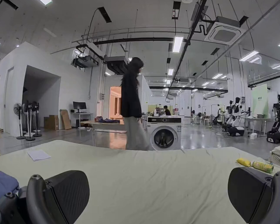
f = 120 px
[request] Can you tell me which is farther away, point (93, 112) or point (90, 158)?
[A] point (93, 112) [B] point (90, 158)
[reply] A
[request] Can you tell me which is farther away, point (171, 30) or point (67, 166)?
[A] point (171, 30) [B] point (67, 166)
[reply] A
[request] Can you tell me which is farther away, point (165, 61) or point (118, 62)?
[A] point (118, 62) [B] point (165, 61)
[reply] B
